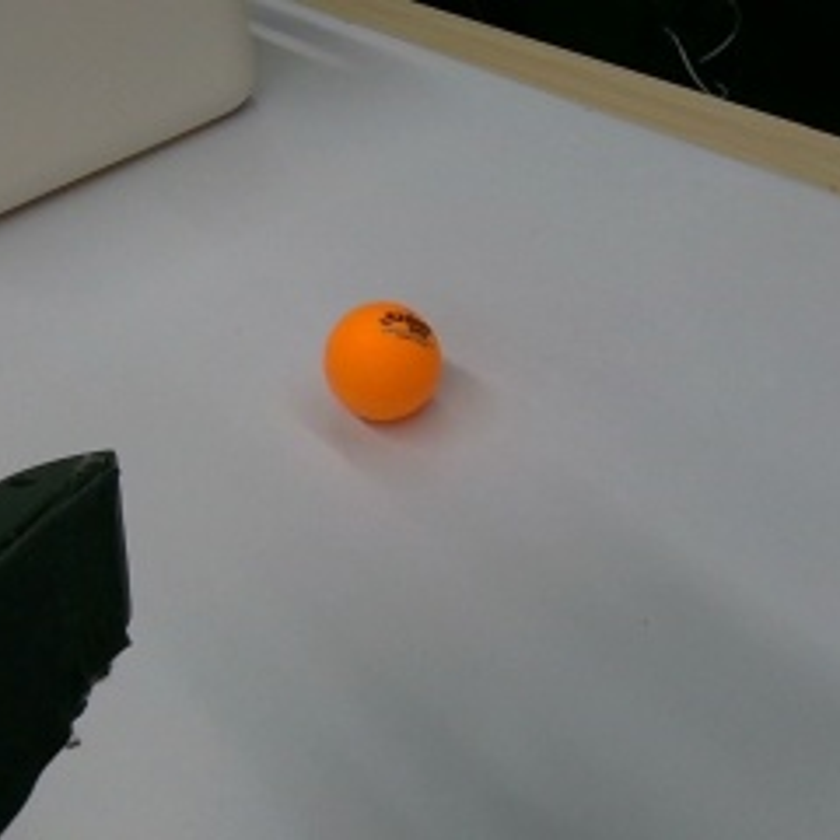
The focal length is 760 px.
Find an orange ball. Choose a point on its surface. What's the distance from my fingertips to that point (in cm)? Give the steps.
Where the fingertips would meet: at (479, 464), depth ≈ 11.2 cm
Orange ball: at (379, 362), depth ≈ 24.3 cm
Ahead = object depth - fingertip depth = 24.3 - 11.2 = 13.1 cm
Right of the fingertips ≈ -2.1 cm
Down from the fingertips ≈ -2.5 cm
Straight-line distance = sqrt(ahead^2 + right^2 + down^2) = sqrt(13.1^2 + (-2.1)^2 + (-2.5)^2) = 13.5 cm
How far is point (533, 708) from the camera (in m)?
0.20
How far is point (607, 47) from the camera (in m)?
1.48
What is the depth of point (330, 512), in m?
0.24
